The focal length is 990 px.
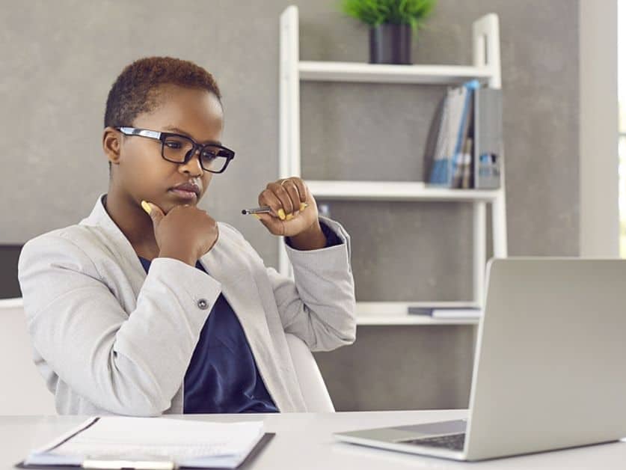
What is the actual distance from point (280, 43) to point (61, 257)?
2109 mm

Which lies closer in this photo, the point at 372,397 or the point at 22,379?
the point at 22,379

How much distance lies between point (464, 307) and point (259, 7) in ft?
4.00

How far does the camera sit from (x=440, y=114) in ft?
10.9

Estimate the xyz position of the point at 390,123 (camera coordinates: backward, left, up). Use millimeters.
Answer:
(-3486, -273, 390)

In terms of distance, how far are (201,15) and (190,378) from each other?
6.82 ft

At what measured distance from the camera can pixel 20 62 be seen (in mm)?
3201

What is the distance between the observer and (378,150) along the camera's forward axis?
3.47 m

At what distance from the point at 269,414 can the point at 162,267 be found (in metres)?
0.24

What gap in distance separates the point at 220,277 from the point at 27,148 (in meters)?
1.82

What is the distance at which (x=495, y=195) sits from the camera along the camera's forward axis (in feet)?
10.8

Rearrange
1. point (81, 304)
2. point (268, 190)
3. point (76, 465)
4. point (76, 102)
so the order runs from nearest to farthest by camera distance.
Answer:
point (76, 465) < point (81, 304) < point (268, 190) < point (76, 102)

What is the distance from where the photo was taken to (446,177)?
10.6 feet

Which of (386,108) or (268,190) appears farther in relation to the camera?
(386,108)

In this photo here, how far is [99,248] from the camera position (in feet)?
4.69

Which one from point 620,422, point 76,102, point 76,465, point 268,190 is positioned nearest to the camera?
point 76,465

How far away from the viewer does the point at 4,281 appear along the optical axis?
3.03 metres

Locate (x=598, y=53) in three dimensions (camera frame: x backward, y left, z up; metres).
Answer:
(-3.70, -1.06, 0.67)

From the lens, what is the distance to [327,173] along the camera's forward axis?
343 cm

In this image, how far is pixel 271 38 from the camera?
3.36 meters

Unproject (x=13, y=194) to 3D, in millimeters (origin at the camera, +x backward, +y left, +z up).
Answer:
(-3186, 979, 133)

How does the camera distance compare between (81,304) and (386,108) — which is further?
(386,108)

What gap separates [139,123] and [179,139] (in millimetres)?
89
